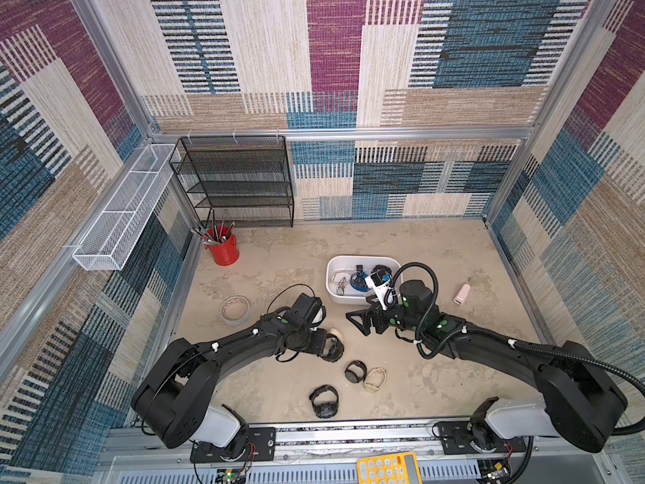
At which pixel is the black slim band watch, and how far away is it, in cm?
(356, 372), 85.6 cm
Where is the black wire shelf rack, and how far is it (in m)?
(256, 188), 1.155 m
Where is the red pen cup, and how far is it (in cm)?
(225, 253), 109.6 cm
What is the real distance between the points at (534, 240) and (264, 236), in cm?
94.6
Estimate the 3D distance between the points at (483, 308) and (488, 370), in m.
0.202
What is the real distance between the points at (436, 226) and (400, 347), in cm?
54.1
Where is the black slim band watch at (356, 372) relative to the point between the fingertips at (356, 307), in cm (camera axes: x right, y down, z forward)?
-0.1, 18.4, 2.1
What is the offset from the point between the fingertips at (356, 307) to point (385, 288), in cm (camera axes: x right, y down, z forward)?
6.1, -6.4, -9.2
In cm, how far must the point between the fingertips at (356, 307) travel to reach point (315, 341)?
14.2
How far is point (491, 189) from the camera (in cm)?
116.8
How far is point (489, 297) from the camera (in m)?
1.011
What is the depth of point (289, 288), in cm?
89.2
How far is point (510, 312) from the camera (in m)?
0.980
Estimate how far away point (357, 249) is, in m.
1.148
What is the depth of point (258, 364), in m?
0.882
